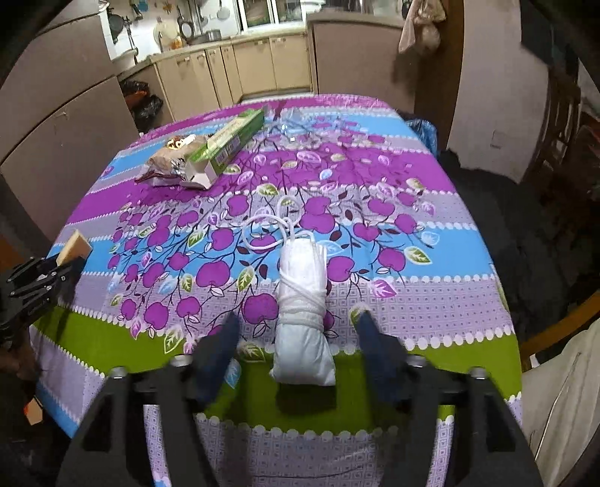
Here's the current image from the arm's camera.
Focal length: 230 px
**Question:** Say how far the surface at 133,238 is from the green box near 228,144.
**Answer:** Around 5.9 inches.

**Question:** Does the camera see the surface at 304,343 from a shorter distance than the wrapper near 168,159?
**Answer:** Yes.

